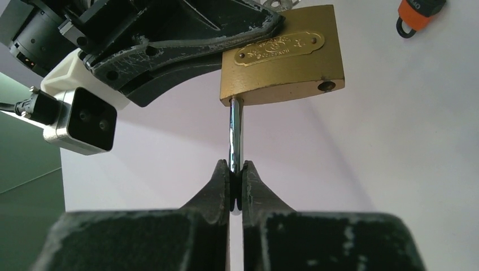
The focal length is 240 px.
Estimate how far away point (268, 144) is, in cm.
82.1
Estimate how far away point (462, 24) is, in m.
0.268
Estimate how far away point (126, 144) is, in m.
0.903
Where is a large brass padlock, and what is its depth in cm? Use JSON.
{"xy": [284, 68], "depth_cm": 12.9}
